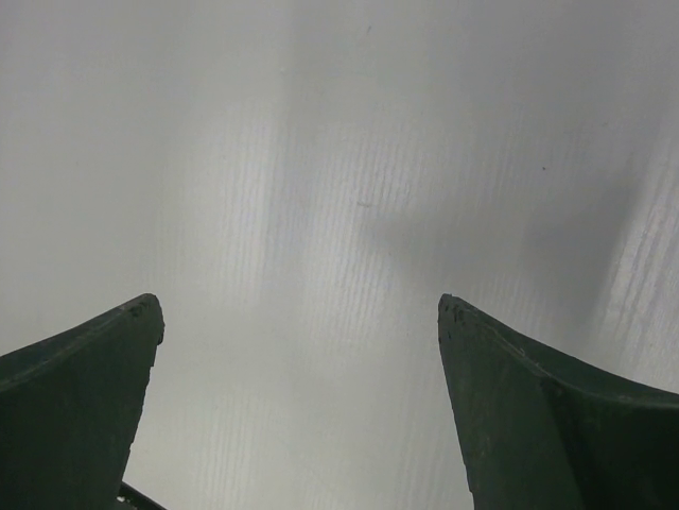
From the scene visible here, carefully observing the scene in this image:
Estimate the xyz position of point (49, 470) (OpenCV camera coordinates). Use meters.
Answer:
(-0.057, 0.042, 0.085)

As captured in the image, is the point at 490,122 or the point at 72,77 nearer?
the point at 490,122

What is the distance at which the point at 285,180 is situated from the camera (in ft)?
0.73

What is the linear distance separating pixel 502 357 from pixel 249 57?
0.610 ft

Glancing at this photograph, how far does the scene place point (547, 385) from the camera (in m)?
0.08

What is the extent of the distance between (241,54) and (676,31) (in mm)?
173

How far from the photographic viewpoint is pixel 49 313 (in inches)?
12.96

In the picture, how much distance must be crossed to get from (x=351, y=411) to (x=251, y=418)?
0.07 metres

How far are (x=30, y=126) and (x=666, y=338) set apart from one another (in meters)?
0.37

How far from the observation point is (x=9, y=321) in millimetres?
356

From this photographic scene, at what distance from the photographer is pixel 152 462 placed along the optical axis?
310mm

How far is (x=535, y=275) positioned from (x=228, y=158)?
0.16 meters

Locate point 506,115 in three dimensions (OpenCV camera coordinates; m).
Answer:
(0.064, -0.053, 0.177)

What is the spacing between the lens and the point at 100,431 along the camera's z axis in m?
0.10

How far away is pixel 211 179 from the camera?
0.792 feet

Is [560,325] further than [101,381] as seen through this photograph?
Yes

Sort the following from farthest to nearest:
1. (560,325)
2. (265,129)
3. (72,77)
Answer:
(72,77), (265,129), (560,325)

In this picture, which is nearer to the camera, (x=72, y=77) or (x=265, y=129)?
(x=265, y=129)

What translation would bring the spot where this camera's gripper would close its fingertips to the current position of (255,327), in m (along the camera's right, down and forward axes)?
(-0.032, 0.023, 0.099)

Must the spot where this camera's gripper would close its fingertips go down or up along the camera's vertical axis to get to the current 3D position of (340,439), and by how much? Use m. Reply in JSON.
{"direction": "down", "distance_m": 0.079}

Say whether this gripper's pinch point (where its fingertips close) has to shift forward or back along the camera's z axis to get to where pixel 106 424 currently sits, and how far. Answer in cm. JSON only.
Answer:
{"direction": "back", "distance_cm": 4.0}

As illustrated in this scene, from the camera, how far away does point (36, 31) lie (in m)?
0.28

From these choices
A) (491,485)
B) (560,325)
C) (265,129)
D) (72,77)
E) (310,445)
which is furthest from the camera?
(72,77)

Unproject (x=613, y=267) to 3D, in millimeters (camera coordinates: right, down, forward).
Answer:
(100, 4, 172)

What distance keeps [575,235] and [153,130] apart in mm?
218

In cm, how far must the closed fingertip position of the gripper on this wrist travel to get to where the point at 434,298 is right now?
7.8

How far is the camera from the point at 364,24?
0.633 feet
